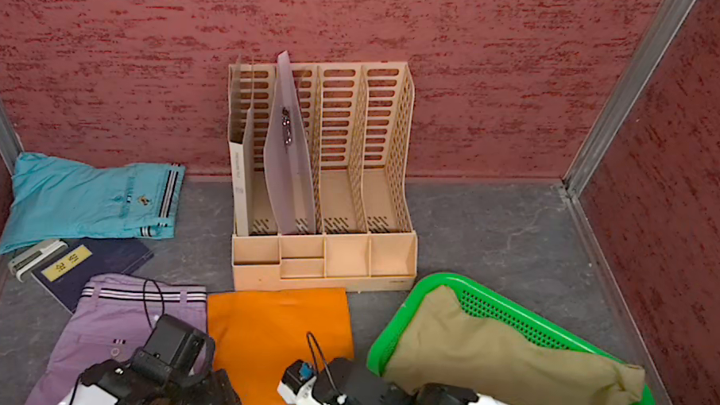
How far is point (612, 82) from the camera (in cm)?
108.0
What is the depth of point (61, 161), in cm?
122.2
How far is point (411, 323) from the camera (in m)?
0.926
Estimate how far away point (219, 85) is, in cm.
107.3
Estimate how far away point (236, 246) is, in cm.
101.0
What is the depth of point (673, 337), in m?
0.978
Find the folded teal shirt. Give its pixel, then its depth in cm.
(54, 199), 115.5 cm
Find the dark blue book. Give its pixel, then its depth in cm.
(66, 279), 105.0 cm
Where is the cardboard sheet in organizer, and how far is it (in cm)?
(240, 152), 86.4 cm
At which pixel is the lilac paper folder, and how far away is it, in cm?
(290, 186), 120.1 cm
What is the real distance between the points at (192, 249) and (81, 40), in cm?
42.6
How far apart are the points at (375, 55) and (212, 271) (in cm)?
49.4
